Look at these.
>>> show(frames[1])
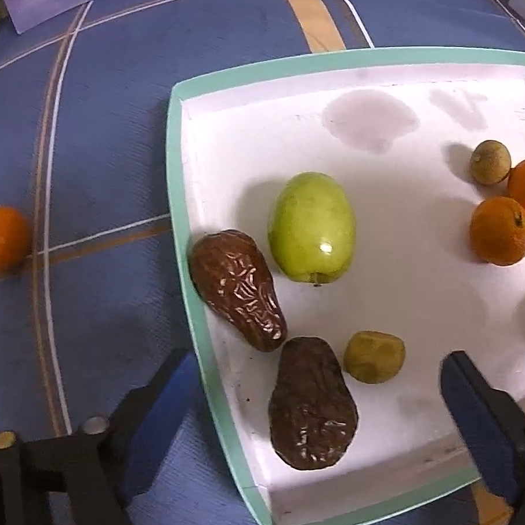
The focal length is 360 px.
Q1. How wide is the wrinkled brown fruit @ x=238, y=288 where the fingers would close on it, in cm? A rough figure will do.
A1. 3cm

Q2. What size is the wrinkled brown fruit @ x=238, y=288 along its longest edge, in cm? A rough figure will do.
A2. around 5cm

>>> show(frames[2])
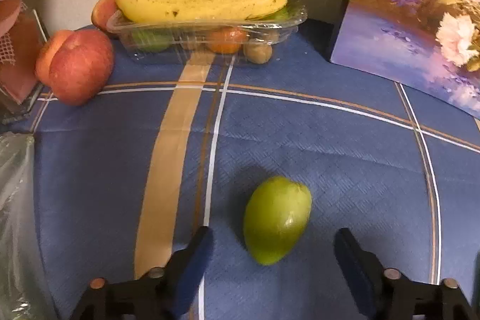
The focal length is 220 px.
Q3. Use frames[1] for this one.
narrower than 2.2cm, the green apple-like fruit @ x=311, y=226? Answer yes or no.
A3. No.

